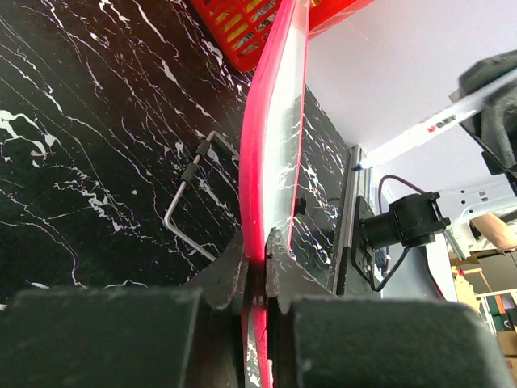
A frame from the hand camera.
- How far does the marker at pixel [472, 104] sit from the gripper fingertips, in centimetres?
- 12.7 cm
